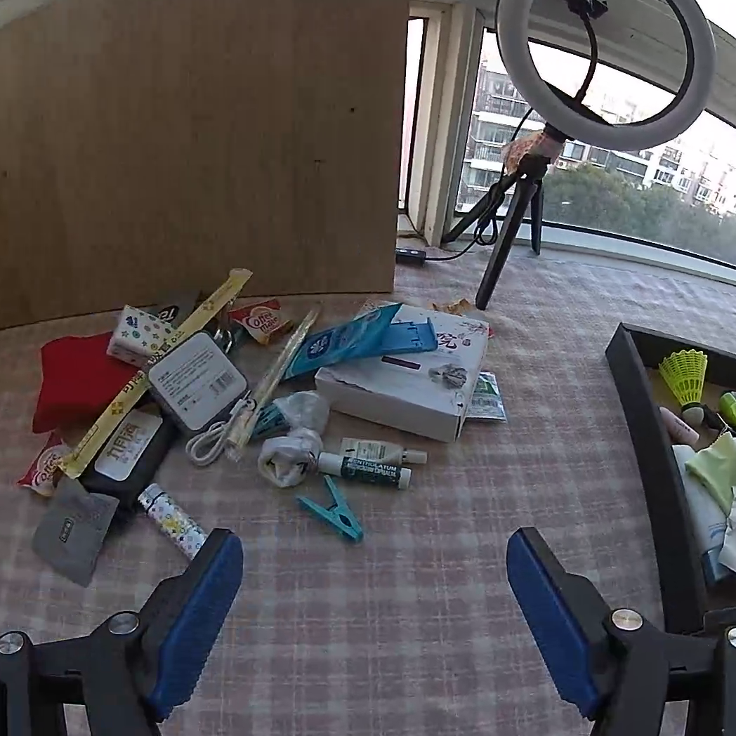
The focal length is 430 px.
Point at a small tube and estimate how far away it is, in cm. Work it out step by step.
Pixel: (388, 475)
Endpoints: (318, 462), (409, 479)
Apparent size = sqrt((409 - 318)^2 + (479 - 462)^2) = 93 px
Real size: about 6.9 cm
Distance from the camera = focal length * real size / apparent size = 430 * 6.9 / 93 = 31.9 cm
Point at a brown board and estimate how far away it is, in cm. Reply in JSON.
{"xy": [196, 116], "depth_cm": 32.0}
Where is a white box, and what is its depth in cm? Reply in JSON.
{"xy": [138, 335], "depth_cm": 33.8}
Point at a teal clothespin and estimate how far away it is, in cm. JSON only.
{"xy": [337, 516], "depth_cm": 29.6}
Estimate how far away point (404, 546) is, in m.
0.297
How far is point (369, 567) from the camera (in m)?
0.286
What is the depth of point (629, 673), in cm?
5.5
